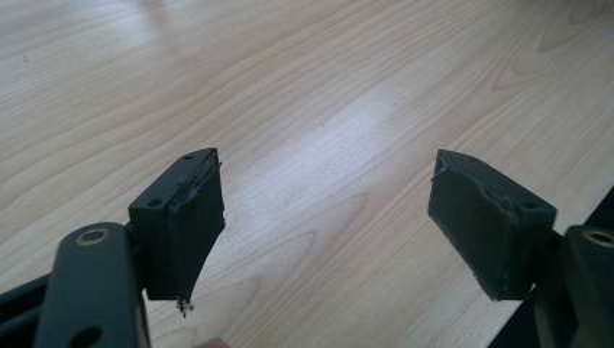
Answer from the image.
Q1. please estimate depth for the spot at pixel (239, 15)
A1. Approx. 0.243 m

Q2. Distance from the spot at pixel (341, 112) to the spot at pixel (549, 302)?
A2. Approx. 0.163 m

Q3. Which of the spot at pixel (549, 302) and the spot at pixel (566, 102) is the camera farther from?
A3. The spot at pixel (566, 102)

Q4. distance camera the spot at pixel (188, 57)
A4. Approx. 0.220 m

